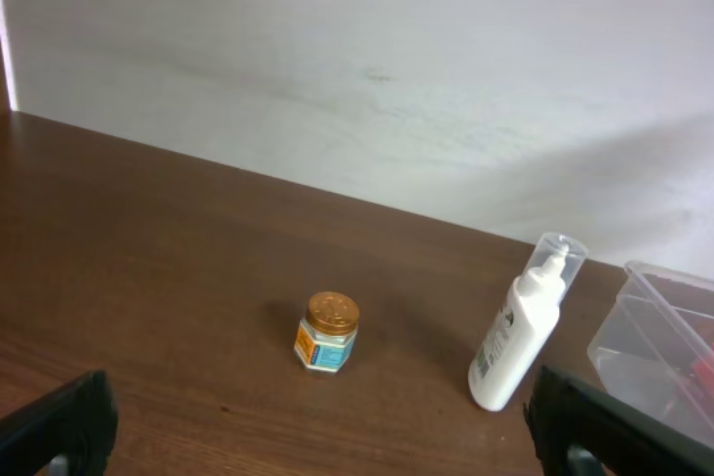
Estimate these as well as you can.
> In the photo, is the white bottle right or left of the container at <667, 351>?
left
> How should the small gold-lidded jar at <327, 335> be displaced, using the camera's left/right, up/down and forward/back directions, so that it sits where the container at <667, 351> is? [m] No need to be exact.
right: 0.25, then down: 0.01, then forward: 0.01
